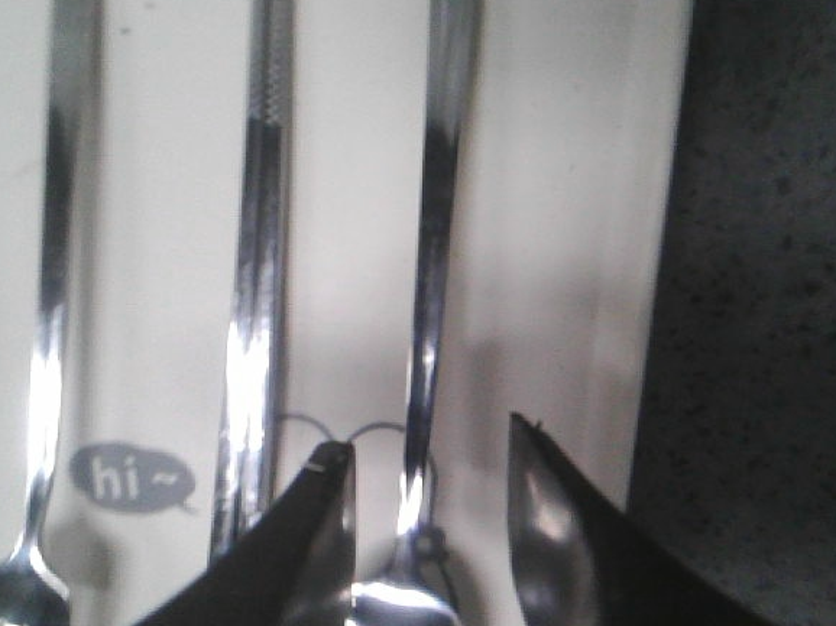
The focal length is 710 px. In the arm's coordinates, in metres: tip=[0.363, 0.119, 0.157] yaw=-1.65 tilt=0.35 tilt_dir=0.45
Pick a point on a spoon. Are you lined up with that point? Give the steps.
Spoon: pixel (399, 620)
Spot straight below the gripper: (472, 428)
Gap right in the picture ≈ -0.015 m
Gap up in the picture ≈ -0.039 m
Picture right, in the arm's axes = (cos(yaw), sin(yaw)) = (cos(-1.65), sin(-1.65)) = (-0.079, -0.997)
Picture up, in the arm's axes = (-sin(yaw), cos(yaw)) = (0.997, -0.079)
Move = gap right × picture right + gap up × picture up = -0.015 × (-0.079, -0.997) + (-0.039) × (0.997, -0.079) = (-0.038, 0.018) m
Target = tip + move = (0.363, 0.119) + (-0.038, 0.018) = (0.325, 0.137) m
Length of the move = √((-0.038)² + 0.018²) = 0.042 m
Lined up (within 0.02 m)? 0.042 ≥ 0.02, so no
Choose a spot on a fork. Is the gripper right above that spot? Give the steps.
Fork: pixel (23, 602)
Spot straight below the gripper: (472, 428)
Gap right in the picture ≈ -0.099 m
Gap up in the picture ≈ -0.037 m
Picture right, in the arm's axes = (cos(yaw), sin(yaw)) = (cos(-1.65), sin(-1.65)) = (-0.079, -0.997)
Picture up, in the arm's axes = (-sin(yaw), cos(yaw)) = (0.997, -0.079)
Move = gap right × picture right + gap up × picture up = -0.099 × (-0.079, -0.997) + (-0.037) × (0.997, -0.079) = (-0.029, 0.102) m
Target = tip + move = (0.363, 0.119) + (-0.029, 0.102) = (0.334, 0.221) m
Length of the move = √((-0.029)² + 0.102²) = 0.106 m
Lined up (within 0.02 m)? 0.106 ≥ 0.02, so no
